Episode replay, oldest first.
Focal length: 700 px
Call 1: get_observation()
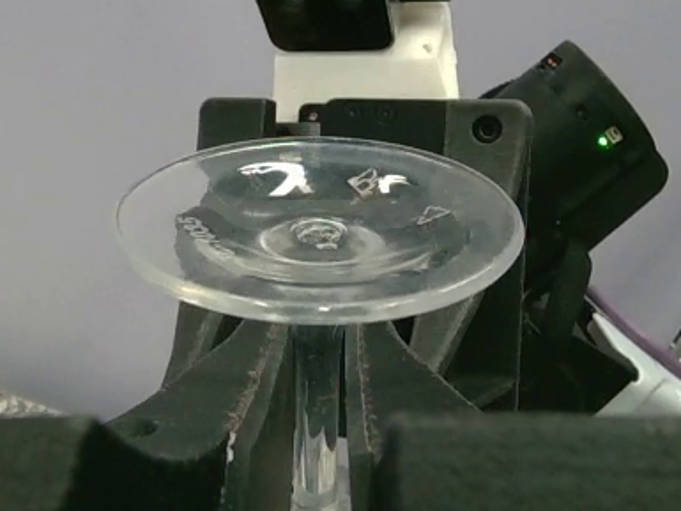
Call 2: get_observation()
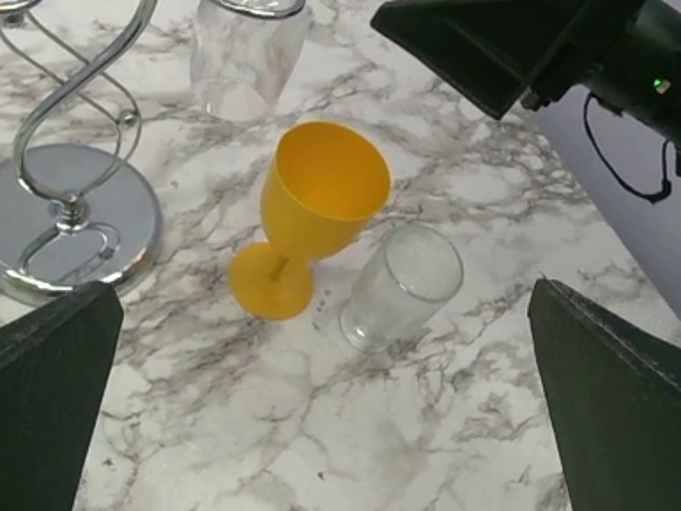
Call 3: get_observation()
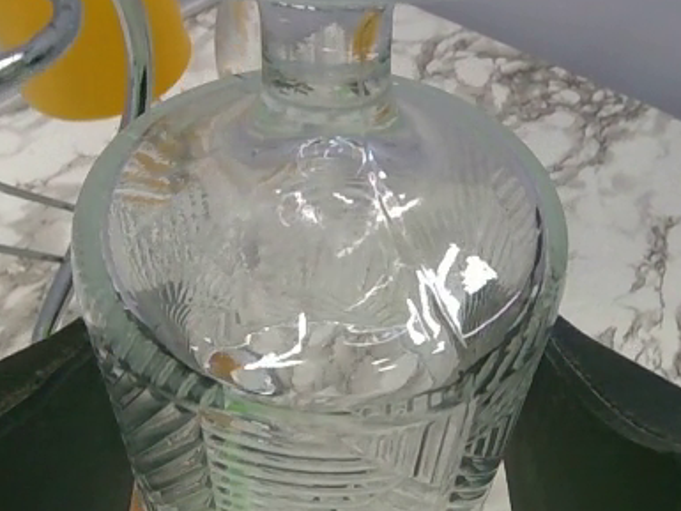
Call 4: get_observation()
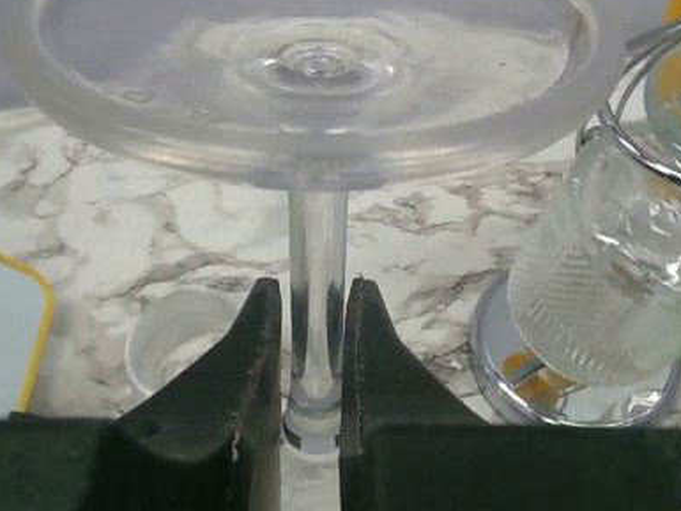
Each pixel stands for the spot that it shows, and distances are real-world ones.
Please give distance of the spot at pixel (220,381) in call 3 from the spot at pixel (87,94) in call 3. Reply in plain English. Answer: A string stretched from the spot at pixel (220,381) in call 3 to the spot at pixel (87,94) in call 3 would measure 0.276 m.
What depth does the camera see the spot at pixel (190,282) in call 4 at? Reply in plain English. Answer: Relative to the camera, the spot at pixel (190,282) in call 4 sits at a depth of 0.547 m.
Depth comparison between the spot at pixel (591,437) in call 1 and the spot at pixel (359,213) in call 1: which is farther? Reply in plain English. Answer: Between the spot at pixel (359,213) in call 1 and the spot at pixel (591,437) in call 1, the one that lies farther from the camera is the spot at pixel (359,213) in call 1.
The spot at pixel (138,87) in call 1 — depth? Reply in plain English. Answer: Along the camera's viewing axis, the spot at pixel (138,87) in call 1 is 0.613 m out.
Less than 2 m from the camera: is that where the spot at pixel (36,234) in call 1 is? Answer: Yep.
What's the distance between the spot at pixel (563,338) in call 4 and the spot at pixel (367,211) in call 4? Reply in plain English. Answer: The distance of the spot at pixel (563,338) in call 4 from the spot at pixel (367,211) in call 4 is about 0.347 m.
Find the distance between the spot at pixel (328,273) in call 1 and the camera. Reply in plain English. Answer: The distance between the camera and the spot at pixel (328,273) in call 1 comes out to 0.112 m.
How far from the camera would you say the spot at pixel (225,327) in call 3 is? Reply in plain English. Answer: The spot at pixel (225,327) in call 3 is at a depth of 0.081 m.
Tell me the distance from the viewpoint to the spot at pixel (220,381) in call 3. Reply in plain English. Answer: The spot at pixel (220,381) in call 3 lies at roughly 0.080 m from the camera.
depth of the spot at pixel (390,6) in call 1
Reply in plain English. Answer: The distance between the lens and the spot at pixel (390,6) in call 1 is 0.200 m.
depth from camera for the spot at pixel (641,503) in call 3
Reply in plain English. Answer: The spot at pixel (641,503) in call 3 is at a depth of 0.070 m.
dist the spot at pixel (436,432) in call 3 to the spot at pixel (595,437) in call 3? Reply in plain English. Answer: The real-world distance between the spot at pixel (436,432) in call 3 and the spot at pixel (595,437) in call 3 is approximately 0.019 m.
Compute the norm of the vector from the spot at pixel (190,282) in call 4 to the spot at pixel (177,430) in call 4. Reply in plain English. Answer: The spot at pixel (177,430) in call 4 lies at a distance from the spot at pixel (190,282) in call 4 of about 0.482 m.
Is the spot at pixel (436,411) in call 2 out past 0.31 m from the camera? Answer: Yep.
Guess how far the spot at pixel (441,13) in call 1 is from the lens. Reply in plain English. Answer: The camera sees the spot at pixel (441,13) in call 1 at a depth of 0.210 m.
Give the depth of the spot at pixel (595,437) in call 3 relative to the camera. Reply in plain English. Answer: The spot at pixel (595,437) in call 3 is at a depth of 0.082 m.
